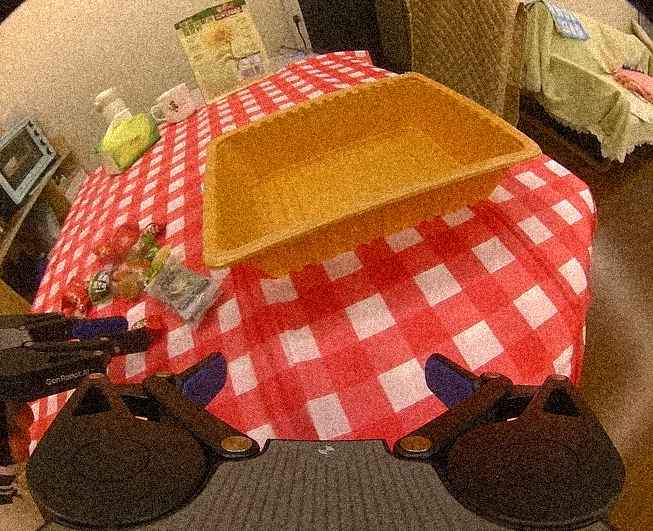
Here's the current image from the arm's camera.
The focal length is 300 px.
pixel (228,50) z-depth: 582 millimetres
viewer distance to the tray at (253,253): 188 millimetres
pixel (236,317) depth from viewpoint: 242 millimetres
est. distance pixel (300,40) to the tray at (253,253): 1271 millimetres
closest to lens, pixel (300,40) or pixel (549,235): Pixel (549,235)
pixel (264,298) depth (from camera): 242 millimetres
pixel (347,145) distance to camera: 348 millimetres
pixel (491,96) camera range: 665 millimetres
